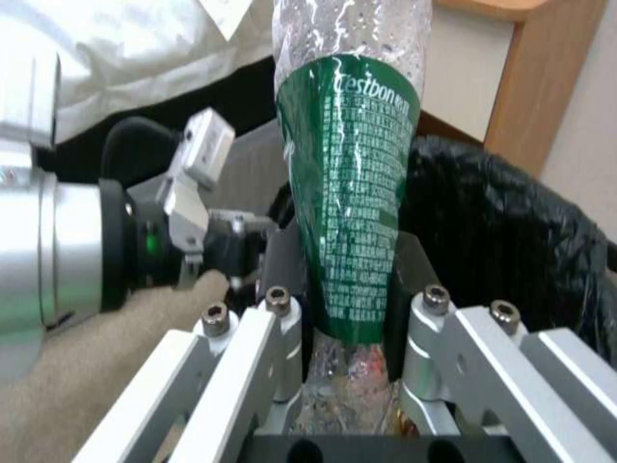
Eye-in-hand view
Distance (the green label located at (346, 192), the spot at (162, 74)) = 585mm.
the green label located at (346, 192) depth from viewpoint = 96mm.
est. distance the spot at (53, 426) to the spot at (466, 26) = 887mm.
